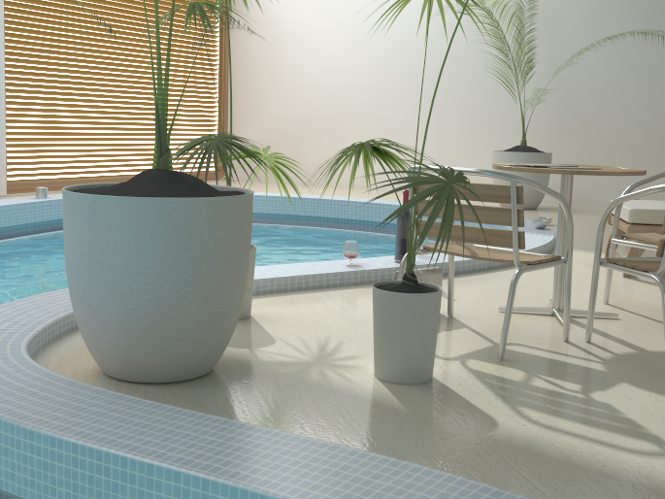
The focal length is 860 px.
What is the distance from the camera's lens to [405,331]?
2.97 m

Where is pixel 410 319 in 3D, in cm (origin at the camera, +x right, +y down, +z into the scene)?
(26, 24, 296)

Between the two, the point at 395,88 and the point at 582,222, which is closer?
the point at 582,222

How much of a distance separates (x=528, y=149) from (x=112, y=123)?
534cm

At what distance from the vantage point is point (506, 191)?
338 cm

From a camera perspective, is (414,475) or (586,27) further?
(586,27)

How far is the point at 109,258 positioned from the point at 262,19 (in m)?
10.3

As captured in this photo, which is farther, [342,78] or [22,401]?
[342,78]

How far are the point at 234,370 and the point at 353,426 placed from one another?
678 mm

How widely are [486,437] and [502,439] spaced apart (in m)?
0.04

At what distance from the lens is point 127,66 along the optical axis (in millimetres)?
11375

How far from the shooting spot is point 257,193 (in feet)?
32.1

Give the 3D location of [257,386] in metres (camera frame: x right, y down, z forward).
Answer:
(-0.25, 0.47, 2.92)

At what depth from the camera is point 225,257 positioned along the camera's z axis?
2.83 metres

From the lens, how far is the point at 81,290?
2.81 meters

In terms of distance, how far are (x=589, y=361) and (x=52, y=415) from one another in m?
2.07

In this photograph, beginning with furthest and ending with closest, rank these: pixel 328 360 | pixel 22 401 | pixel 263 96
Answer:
pixel 263 96
pixel 328 360
pixel 22 401

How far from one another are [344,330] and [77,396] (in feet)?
4.92

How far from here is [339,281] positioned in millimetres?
4778

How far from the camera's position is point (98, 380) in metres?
2.92

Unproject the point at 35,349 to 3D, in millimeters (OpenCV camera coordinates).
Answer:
(-1113, 376, 3193)

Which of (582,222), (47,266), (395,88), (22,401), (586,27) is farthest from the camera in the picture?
(395,88)

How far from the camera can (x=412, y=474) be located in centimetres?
204
